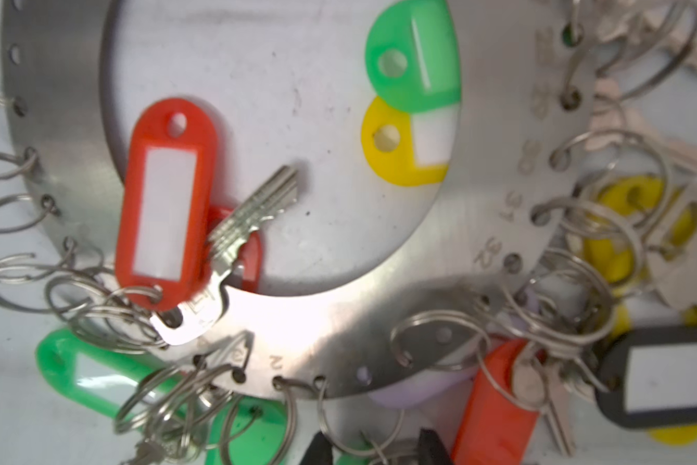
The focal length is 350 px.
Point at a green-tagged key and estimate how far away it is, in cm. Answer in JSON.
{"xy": [96, 376], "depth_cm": 10.1}
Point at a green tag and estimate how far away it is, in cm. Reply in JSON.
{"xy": [411, 48], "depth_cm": 7.7}
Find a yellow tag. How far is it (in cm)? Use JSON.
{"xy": [387, 131], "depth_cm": 8.4}
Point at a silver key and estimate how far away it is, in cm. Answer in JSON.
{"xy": [276, 196], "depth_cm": 8.9}
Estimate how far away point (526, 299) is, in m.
0.09
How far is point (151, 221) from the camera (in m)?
0.08
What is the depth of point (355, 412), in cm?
10.1
